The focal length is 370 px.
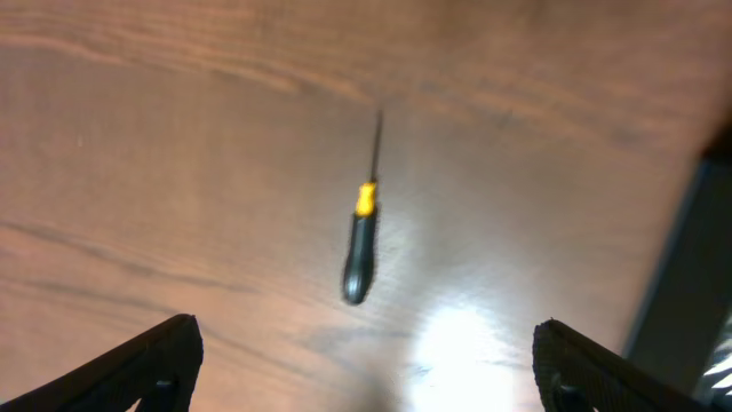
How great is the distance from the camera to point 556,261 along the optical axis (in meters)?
0.270

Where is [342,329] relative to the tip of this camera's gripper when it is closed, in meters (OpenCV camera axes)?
(-0.022, 0.075, 0.234)

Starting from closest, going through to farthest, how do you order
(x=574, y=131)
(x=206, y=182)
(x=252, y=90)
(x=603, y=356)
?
(x=603, y=356) < (x=574, y=131) < (x=252, y=90) < (x=206, y=182)

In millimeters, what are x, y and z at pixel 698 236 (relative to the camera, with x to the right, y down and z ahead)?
(200, 18, 223)

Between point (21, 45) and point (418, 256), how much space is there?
410mm

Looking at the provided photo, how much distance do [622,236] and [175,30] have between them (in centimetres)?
37.4

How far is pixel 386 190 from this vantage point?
28.9cm

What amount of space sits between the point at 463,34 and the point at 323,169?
14.1 cm

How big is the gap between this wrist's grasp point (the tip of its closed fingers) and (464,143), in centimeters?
20.1

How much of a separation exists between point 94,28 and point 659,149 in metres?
0.449

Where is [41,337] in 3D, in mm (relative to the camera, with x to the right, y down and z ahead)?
(-388, 155, 437)

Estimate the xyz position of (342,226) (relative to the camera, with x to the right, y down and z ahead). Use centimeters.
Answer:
(-2.1, 1.6, 30.5)

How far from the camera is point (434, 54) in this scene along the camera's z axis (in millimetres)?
257

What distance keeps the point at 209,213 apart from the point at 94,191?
132 mm

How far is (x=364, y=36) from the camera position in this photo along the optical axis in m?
0.265

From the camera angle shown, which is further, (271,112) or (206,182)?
(206,182)

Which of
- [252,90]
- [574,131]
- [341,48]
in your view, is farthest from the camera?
[252,90]

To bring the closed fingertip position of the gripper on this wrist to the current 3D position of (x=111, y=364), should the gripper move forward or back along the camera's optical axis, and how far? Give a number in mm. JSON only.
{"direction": "back", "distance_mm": 29}

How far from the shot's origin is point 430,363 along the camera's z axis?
0.316 meters

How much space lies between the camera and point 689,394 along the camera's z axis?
0.200 m

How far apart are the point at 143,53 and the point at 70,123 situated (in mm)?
112

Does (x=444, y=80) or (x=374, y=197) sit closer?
(x=444, y=80)

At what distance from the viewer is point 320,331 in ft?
1.101

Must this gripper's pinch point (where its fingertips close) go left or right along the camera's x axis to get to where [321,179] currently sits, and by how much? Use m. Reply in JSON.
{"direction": "left", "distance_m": 0.037}

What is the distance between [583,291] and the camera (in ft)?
0.887

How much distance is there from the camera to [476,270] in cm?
28.6
